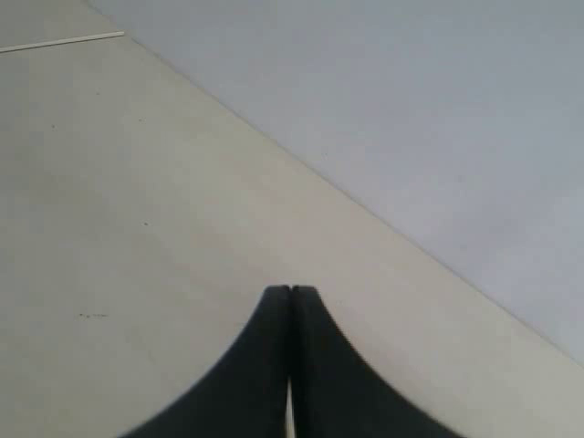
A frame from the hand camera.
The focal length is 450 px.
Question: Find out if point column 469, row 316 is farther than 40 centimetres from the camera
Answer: Yes

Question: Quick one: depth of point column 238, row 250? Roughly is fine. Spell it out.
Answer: Forty-four centimetres

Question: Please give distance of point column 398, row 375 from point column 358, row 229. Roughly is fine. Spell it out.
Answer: Twenty-two centimetres

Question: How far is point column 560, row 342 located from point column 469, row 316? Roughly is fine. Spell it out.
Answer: Twenty centimetres

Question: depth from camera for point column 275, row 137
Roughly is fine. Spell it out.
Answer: Sixty-seven centimetres

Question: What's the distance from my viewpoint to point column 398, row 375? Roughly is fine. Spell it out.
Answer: Forty-four centimetres

